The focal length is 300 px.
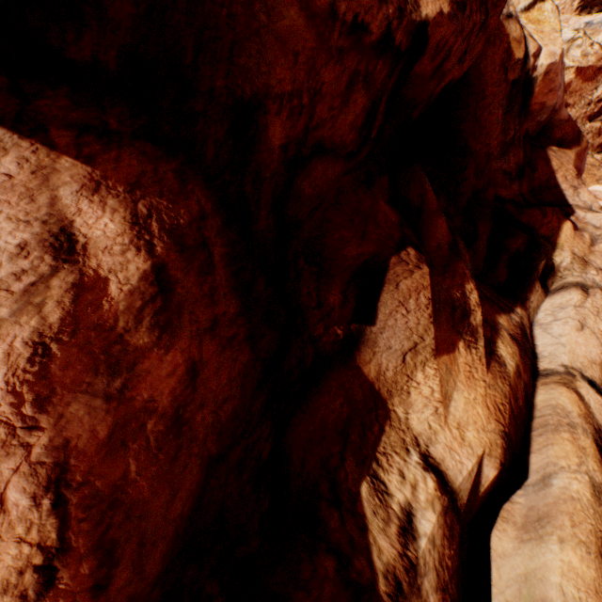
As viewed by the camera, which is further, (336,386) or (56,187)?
(336,386)

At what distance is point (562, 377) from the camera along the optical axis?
5242 mm

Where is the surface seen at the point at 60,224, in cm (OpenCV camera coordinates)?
(-160, -51, 200)

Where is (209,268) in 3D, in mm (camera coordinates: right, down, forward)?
(-815, -288, 2674)

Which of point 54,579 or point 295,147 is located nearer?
point 54,579

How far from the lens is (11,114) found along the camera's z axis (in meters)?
2.08

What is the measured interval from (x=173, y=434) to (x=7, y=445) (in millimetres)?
875

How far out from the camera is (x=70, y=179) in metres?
2.14

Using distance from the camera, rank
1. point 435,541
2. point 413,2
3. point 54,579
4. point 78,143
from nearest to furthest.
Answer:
1. point 54,579
2. point 78,143
3. point 435,541
4. point 413,2

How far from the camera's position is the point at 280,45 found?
2996 mm

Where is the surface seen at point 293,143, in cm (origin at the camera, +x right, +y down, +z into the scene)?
(-8, -184, 352)

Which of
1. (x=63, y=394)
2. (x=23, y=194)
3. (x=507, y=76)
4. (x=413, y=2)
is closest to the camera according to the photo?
(x=63, y=394)

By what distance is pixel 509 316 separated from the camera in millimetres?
5727

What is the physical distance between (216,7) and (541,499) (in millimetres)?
6934

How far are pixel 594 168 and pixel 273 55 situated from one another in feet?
87.5

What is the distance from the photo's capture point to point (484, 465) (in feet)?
12.9

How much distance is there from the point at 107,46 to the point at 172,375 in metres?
2.79

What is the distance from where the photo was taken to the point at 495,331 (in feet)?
16.8

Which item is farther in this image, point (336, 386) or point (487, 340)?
point (487, 340)

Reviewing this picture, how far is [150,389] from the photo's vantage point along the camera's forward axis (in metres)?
2.11

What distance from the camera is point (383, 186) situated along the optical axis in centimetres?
468

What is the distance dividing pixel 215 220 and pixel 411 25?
134 inches

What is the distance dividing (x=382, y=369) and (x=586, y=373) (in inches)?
171
